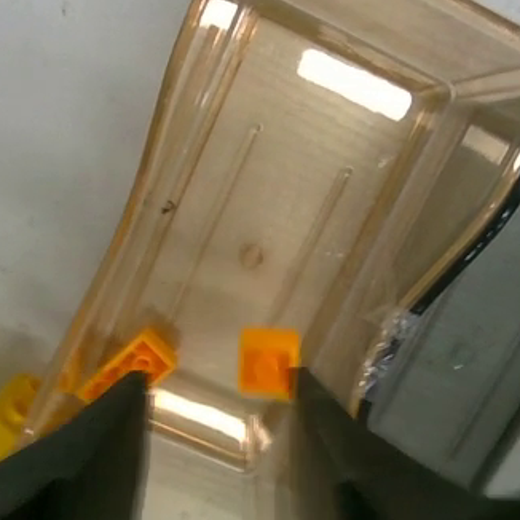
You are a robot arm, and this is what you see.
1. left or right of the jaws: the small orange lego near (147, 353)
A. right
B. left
B. left
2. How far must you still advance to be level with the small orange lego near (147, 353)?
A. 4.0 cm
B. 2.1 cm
A. 4.0 cm
